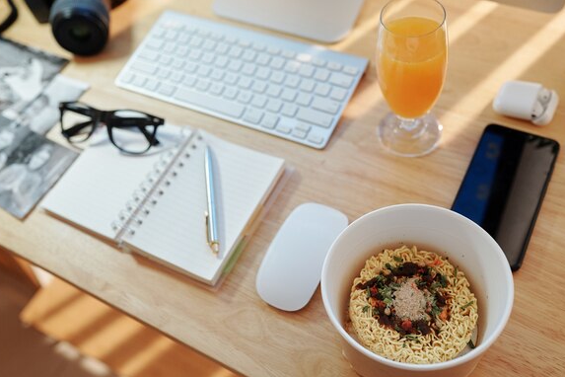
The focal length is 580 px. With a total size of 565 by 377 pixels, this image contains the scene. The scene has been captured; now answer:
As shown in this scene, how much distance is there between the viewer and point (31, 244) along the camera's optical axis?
778mm

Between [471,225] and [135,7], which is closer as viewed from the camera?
[471,225]

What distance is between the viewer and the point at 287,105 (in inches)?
33.3

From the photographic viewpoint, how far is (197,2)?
40.4 inches

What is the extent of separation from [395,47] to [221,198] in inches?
11.3

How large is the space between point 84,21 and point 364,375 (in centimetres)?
70

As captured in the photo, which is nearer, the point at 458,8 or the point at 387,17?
the point at 387,17

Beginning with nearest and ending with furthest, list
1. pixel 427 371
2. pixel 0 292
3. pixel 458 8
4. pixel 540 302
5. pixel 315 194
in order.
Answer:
pixel 427 371, pixel 540 302, pixel 315 194, pixel 458 8, pixel 0 292

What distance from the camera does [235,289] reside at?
0.70 metres

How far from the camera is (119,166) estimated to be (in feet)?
2.70

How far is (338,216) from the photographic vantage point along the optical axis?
72cm

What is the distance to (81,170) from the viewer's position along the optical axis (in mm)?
828

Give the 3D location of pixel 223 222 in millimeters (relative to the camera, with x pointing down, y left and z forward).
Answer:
(43, 75, 732)

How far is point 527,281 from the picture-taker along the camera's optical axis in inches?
25.6

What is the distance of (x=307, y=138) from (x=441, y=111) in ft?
0.62

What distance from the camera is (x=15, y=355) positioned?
1.21 meters

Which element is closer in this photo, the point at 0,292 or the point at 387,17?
the point at 387,17

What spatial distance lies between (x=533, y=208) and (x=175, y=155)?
47 cm

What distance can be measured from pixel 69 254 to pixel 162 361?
0.57 meters

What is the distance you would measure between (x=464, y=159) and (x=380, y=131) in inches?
4.8

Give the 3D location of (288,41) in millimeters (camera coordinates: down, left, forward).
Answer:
(-231, -9, 913)

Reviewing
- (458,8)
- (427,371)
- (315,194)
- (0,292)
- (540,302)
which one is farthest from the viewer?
(0,292)

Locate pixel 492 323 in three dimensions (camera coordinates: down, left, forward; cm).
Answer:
(12, -19, 53)
